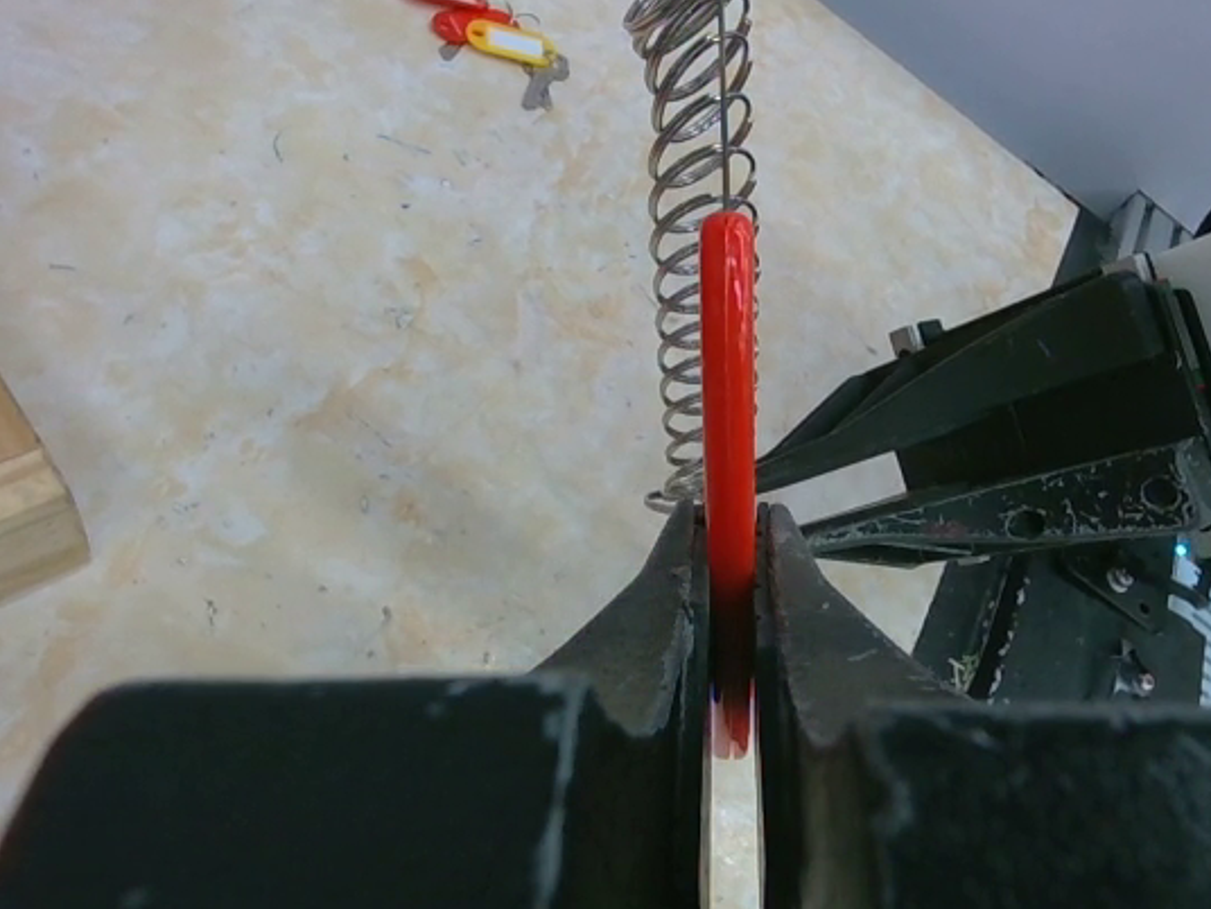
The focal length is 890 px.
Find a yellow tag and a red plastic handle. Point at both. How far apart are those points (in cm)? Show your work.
Yellow tag: at (498, 39), depth ≈ 47.3 cm
Red plastic handle: at (728, 236), depth ≈ 9.9 cm
Difference across the image ≈ 22.1 cm
Depth difference = 47.3 - 9.9 = 37.4 cm
Straight-line distance = √(difference across the image² + depth difference²) = √(22.1² + 37.4²) = 43.4 cm
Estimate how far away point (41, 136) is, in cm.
34.0
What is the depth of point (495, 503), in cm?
34.6
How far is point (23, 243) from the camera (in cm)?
31.6
